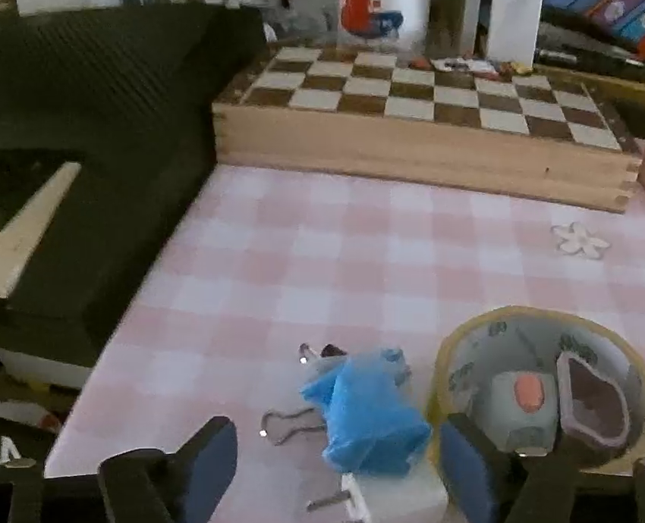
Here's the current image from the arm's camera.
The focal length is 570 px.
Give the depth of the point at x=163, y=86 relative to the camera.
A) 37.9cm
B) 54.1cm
A) 37.9cm
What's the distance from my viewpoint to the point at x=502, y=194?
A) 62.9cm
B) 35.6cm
B) 35.6cm
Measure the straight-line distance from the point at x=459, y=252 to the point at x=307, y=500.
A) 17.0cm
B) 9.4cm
A) 17.0cm
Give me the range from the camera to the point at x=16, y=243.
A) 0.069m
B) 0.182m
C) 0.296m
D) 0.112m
C) 0.296m
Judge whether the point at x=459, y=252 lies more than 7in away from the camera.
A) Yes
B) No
A) Yes
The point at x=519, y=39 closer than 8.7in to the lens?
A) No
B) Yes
A) No
